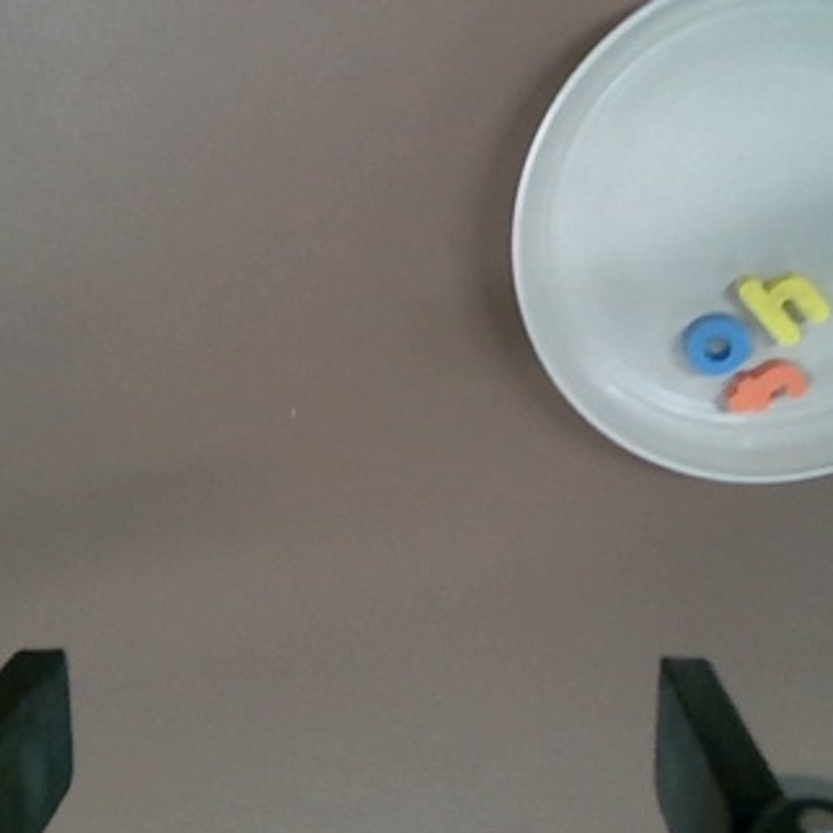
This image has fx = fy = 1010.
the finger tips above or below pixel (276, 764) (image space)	above
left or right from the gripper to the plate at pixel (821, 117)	right
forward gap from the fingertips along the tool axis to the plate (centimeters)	22
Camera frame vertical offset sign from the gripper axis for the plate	up
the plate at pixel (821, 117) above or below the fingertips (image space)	above
